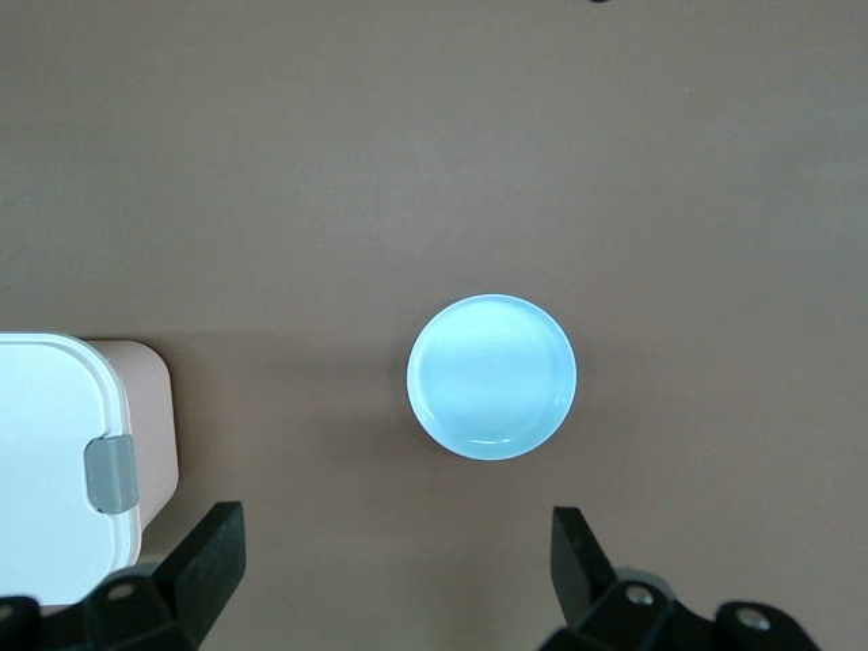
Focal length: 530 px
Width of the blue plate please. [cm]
18.5 centimeters.
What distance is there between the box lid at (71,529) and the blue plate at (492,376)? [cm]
41.6 centimeters.
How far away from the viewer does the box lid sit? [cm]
44.0 centimeters.
